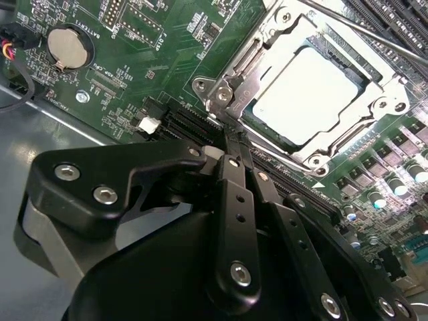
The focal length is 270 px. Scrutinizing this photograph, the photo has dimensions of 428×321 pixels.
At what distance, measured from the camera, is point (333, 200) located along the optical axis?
185 millimetres

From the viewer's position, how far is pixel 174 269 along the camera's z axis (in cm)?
6.5

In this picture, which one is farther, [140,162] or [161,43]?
[161,43]

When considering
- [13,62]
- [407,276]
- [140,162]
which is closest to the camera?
[140,162]

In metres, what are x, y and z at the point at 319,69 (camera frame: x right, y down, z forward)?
(0.052, -0.043, 0.128)

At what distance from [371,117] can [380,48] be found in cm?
3.5

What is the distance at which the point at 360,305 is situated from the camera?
7.9cm

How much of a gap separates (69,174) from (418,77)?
16.3cm

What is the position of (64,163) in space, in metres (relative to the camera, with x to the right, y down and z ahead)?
(-0.041, 0.001, 0.073)

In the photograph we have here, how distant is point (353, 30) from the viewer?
0.12m

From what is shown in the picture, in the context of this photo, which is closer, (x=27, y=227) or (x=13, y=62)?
(x=27, y=227)

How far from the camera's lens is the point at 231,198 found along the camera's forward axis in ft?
0.29

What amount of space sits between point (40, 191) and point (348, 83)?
5.37 inches

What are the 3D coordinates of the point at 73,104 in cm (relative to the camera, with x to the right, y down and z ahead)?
(-8.3, -3.3, 15.7)

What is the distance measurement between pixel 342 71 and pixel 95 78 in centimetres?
12.9

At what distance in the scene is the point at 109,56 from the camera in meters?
0.14

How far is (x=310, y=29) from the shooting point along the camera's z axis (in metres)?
0.12

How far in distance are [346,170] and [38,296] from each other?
270 millimetres

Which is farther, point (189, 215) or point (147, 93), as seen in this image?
point (147, 93)

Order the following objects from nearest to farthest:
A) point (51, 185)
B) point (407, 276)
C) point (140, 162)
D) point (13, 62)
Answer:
point (51, 185)
point (140, 162)
point (13, 62)
point (407, 276)

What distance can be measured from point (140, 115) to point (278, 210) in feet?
0.33

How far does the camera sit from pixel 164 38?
0.13m

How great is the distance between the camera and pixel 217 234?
7.3 cm
